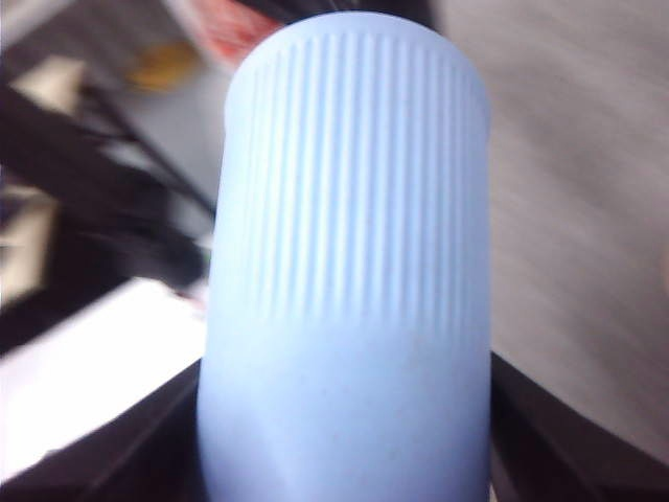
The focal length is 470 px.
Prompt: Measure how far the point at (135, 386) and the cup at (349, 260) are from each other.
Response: 52.0 centimeters.

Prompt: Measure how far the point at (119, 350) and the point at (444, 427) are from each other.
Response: 56.9 centimeters.

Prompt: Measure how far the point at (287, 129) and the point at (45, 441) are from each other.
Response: 60.0 centimeters.

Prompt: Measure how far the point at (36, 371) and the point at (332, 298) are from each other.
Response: 67.6 centimeters.

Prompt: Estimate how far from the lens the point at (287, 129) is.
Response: 8.2 centimeters.

